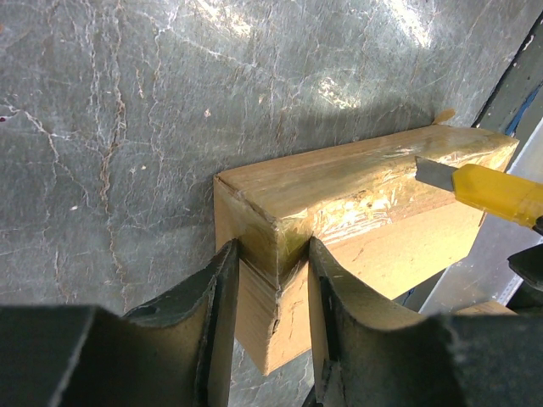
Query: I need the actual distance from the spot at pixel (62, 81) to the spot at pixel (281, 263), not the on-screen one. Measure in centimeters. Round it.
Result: 10
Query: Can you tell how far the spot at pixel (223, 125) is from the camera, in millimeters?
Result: 144
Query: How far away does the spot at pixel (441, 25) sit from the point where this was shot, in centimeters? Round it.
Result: 20
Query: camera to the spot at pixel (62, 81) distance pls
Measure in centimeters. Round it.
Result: 10
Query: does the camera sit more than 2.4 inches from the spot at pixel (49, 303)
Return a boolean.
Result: True
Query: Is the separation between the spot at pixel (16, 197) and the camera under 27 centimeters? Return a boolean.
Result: True
